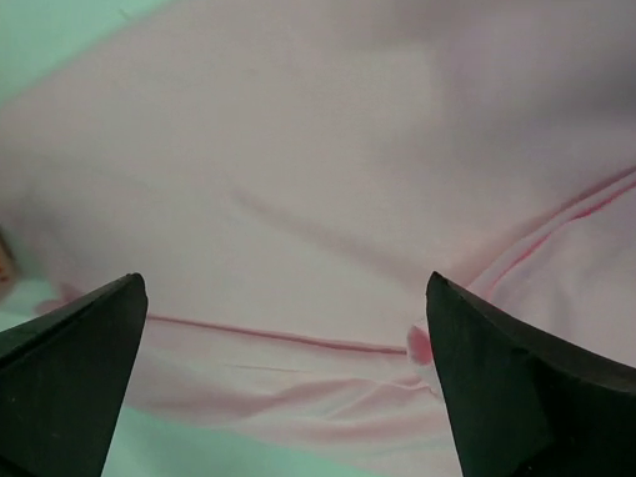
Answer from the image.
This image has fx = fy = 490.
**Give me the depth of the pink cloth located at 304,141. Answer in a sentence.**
Seen from the camera, the pink cloth located at 304,141 lies at a depth of 244 millimeters.

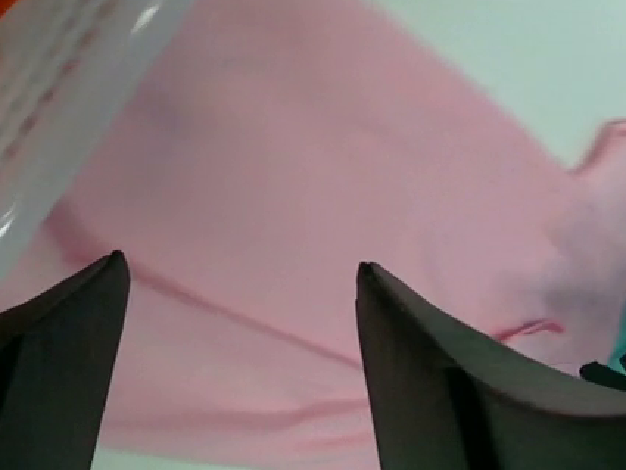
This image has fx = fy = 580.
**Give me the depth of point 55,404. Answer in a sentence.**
Seen from the camera, point 55,404 lies at a depth of 99 millimeters.

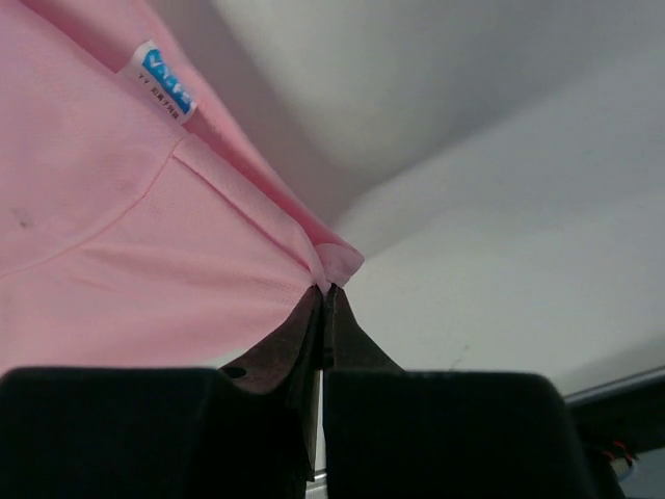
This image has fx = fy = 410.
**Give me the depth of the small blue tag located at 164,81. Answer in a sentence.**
Seen from the camera, the small blue tag located at 164,81 lies at a depth of 142 millimeters.

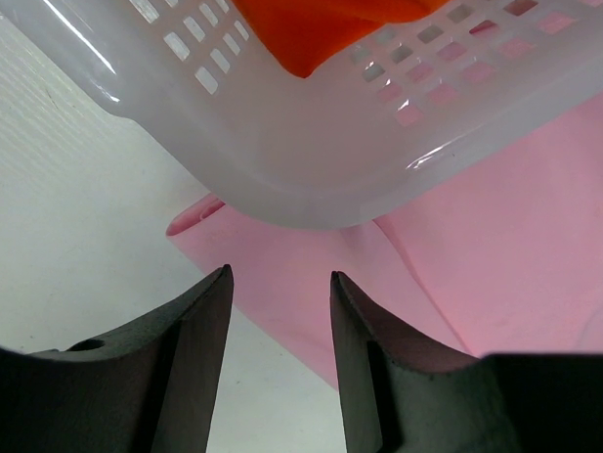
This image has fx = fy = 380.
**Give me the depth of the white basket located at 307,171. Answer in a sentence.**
Seen from the camera, the white basket located at 307,171 lies at a depth of 109 millimeters.

